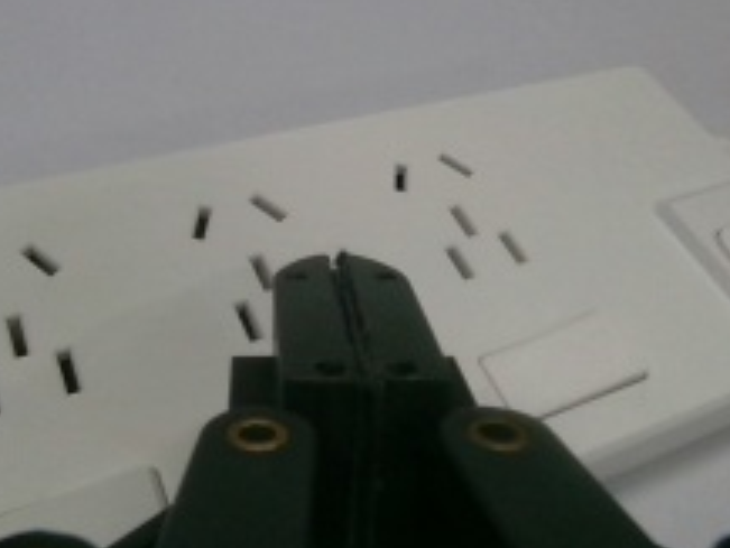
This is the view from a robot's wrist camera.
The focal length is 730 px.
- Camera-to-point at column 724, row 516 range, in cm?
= 15.4
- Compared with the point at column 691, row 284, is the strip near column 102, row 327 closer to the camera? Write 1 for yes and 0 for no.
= 1
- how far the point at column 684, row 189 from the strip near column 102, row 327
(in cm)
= 13.1
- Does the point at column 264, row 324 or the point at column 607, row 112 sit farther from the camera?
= point at column 607, row 112
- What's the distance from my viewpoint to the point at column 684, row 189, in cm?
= 17.4
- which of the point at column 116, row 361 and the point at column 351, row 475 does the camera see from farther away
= point at column 116, row 361
